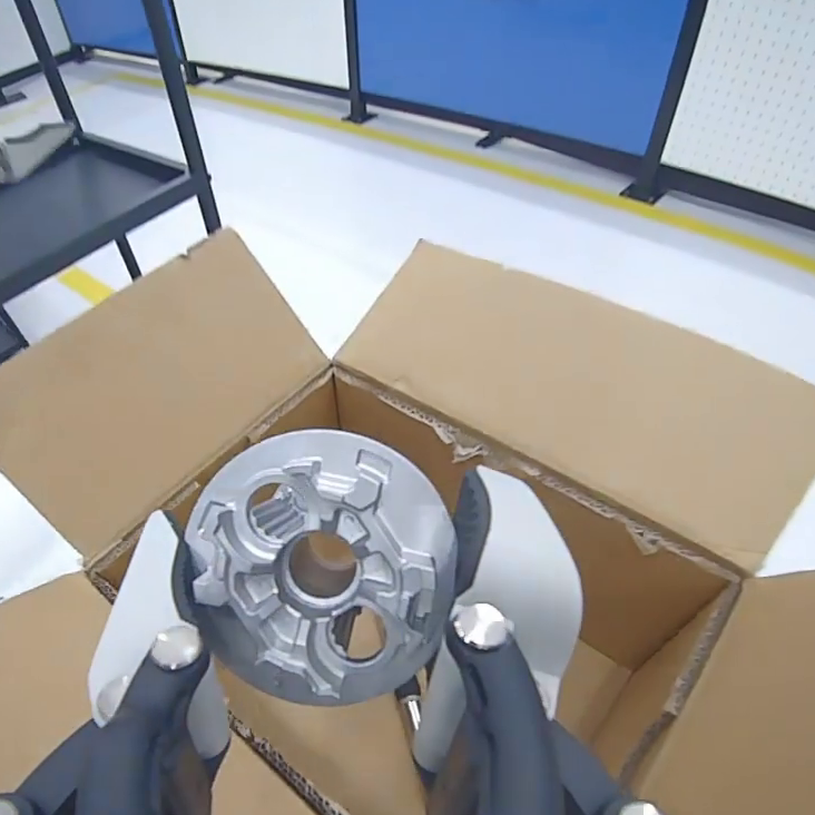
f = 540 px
### Tell me the distance from the camera to the metal hub at (282, 596).
a. 10.9 cm b. 7.1 cm
a. 10.9 cm

### How wide does the metal hub at (282, 596) measure?
a. 5.2 cm b. 16.5 cm c. 9.2 cm d. 2.9 cm
a. 5.2 cm

